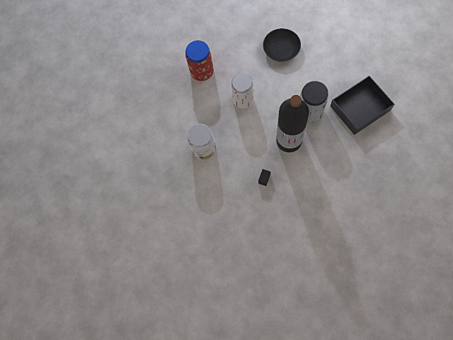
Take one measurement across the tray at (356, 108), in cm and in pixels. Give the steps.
Actual span ≈ 17.2 cm
Endpoints: (341, 118), (382, 91)
Apparent span = √((382 - 341)² + (118 - 91)²) = 49 px
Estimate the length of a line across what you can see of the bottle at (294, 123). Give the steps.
Actual span ≈ 8.1 cm
Endpoints: (278, 122), (305, 125)
Apparent span = √((305 - 278)² + (125 - 122)²) = 27 px
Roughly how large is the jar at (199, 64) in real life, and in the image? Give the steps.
Actual span ≈ 14.4 cm
Endpoints: (195, 40), (202, 80)
Apparent span = √((202 - 195)² + (80 - 40)²) = 41 px
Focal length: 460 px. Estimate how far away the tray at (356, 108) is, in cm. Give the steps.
Distance = focal length · actual span / apparent span = 460 · 17.2 / 49 = 161.5 cm
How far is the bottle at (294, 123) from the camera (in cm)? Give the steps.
Distance = focal length · actual span / apparent span = 460 · 8.1 / 27 = 138.0 cm
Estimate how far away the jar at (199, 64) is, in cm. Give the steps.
Distance = focal length · actual span / apparent span = 460 · 14.4 / 41 = 161.6 cm
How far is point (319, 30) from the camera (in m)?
1.703
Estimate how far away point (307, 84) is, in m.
1.483
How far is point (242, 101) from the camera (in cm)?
156.9
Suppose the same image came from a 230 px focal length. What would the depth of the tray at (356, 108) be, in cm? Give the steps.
Distance = focal length · actual span / apparent span = 230 · 17.2 / 49 = 80.7 cm
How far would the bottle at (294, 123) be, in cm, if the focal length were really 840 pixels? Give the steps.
Distance = focal length · actual span / apparent span = 840 · 8.1 / 27 = 252.0 cm
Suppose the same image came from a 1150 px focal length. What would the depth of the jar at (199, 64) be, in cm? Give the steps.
Distance = focal length · actual span / apparent span = 1150 · 14.4 / 41 = 403.9 cm
